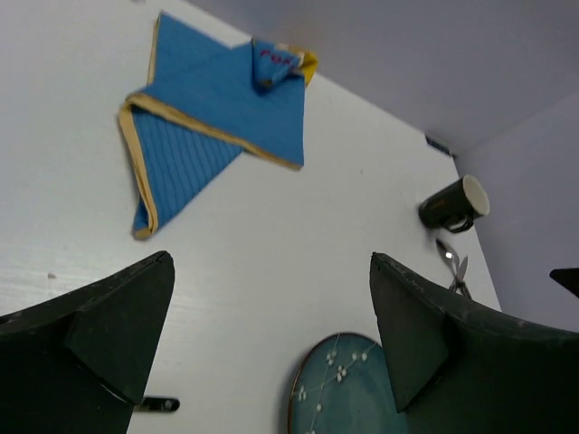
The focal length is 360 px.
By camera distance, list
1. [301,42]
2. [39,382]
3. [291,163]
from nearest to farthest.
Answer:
[39,382], [291,163], [301,42]

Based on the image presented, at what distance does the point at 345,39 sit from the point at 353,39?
1.6cm

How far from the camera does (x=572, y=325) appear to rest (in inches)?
28.26

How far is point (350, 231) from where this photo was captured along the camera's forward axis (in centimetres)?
59.2

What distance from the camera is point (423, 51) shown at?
2.310 feet

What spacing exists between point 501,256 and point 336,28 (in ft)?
2.15

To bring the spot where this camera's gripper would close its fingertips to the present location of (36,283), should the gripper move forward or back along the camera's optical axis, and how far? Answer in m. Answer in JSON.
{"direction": "forward", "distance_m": 0.169}

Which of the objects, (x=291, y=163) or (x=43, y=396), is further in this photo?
(x=291, y=163)

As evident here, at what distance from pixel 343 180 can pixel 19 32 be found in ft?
1.62

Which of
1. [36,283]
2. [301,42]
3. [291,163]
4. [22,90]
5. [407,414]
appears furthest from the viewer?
[301,42]

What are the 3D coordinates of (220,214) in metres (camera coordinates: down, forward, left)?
(-0.007, 0.460, 0.081)

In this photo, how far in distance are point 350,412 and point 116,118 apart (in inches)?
18.35

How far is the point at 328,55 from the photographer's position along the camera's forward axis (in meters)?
0.70

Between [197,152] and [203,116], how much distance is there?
0.210 feet

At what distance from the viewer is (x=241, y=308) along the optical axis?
1.392ft

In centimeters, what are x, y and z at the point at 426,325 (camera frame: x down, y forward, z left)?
(2.6, 8.9, -3.6)

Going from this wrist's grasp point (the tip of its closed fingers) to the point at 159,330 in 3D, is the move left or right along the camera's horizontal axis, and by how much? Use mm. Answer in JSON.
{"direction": "left", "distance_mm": 42}

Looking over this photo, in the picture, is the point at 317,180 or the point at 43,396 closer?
the point at 43,396

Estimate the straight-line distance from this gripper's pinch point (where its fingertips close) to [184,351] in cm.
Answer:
26.8

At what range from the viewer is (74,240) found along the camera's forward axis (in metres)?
0.35

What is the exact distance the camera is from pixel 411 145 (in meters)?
0.85

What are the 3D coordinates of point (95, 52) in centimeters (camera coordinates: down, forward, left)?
(-21.5, 45.0, 24.0)

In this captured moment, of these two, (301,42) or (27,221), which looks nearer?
(27,221)

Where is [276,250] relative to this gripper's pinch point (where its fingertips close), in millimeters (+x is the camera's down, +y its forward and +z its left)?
(24, 340, 3)

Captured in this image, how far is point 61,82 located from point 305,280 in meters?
0.39

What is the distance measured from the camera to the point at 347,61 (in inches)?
28.34

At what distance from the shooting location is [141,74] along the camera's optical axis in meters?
0.48
